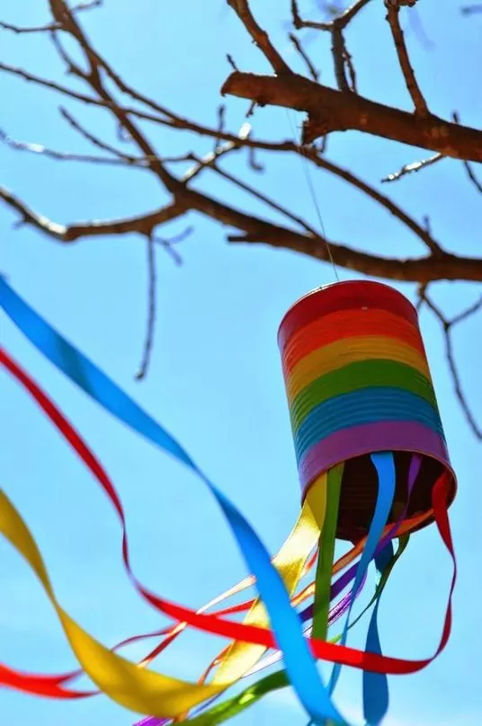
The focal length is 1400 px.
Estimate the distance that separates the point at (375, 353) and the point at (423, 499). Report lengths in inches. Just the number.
3.6

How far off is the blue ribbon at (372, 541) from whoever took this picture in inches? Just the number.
25.7

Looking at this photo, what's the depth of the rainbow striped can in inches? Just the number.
27.4

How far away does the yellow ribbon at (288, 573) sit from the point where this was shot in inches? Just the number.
26.7

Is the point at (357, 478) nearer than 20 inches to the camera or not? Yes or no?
No

